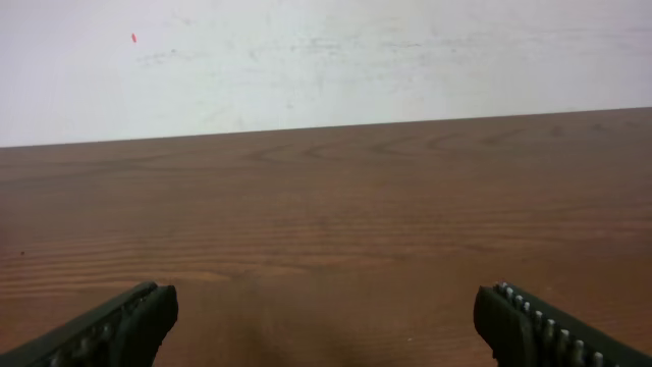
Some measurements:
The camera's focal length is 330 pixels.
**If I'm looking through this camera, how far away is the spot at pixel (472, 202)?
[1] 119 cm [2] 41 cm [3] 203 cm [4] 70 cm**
[2]

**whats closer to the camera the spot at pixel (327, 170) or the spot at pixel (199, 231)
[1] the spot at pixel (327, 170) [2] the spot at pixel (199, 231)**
[2]

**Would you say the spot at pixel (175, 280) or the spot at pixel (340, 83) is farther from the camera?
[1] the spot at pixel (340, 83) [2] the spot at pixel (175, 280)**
[1]

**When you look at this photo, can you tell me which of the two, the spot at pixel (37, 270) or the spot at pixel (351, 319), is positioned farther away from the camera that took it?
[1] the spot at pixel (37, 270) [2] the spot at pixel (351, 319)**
[1]

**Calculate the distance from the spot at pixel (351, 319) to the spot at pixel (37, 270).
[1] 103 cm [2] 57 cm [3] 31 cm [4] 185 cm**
[3]

